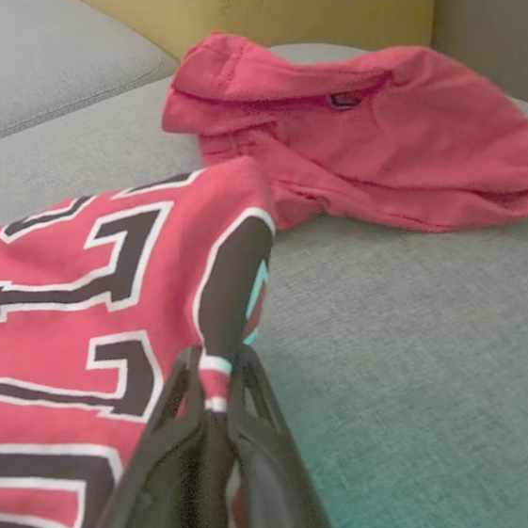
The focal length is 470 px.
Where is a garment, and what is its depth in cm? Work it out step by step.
Position in the image: (392, 142)
Edge pixels: (356, 216), (368, 54)
Apparent span = √((368 - 356)² + (216 - 54)²) = 162 px
Real span ≈ 6.0 cm
Depth = focal length · real span / apparent span = 470 · 6.0 / 162 = 17.4 cm
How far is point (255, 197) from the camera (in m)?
0.11
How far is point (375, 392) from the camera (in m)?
0.15
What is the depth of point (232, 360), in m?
0.09
